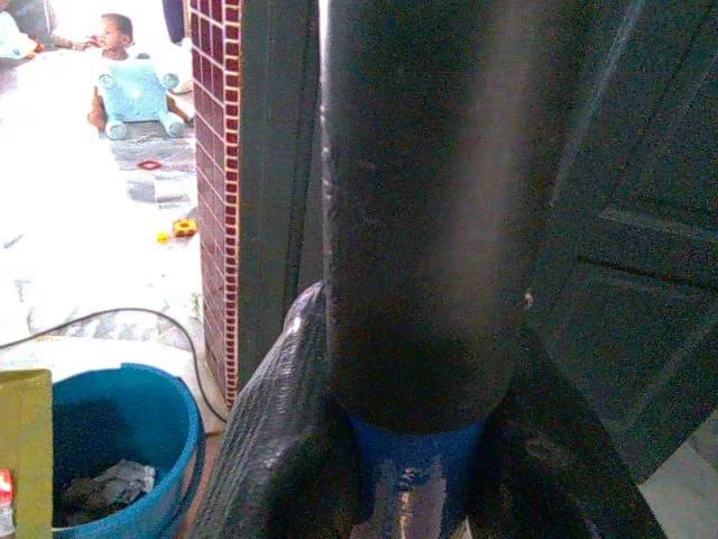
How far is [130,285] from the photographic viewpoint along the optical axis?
4.088 feet

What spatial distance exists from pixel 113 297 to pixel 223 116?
0.819m

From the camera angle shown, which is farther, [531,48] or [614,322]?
[614,322]

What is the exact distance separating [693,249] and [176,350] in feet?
3.420

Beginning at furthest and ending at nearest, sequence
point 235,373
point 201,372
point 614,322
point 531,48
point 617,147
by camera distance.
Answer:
point 201,372
point 235,373
point 614,322
point 617,147
point 531,48

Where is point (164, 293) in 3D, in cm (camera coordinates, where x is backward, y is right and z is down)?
(-123.6, -53.0, 7.7)

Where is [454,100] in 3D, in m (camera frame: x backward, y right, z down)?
(-0.060, 0.013, -0.022)

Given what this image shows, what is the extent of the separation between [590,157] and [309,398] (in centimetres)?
65.7

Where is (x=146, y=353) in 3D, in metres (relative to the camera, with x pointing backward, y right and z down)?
(-1.068, -0.500, 0.206)

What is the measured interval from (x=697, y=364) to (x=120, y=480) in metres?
1.036

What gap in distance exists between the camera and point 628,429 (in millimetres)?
903

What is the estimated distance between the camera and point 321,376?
64 mm

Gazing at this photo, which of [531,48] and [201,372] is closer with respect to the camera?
[531,48]

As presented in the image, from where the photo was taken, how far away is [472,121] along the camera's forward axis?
6.2cm

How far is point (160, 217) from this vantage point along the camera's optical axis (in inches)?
60.34

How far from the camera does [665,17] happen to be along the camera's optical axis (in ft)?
1.680

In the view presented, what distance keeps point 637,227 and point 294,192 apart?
0.507 m

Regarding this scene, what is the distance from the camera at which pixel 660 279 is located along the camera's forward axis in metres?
0.701

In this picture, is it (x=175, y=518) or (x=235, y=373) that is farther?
(x=235, y=373)

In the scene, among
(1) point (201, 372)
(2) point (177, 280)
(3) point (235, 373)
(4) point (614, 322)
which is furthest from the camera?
(2) point (177, 280)

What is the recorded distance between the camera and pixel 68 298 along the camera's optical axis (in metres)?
1.175

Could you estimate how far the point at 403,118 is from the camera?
0.062 m

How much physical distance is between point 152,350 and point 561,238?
0.920 meters
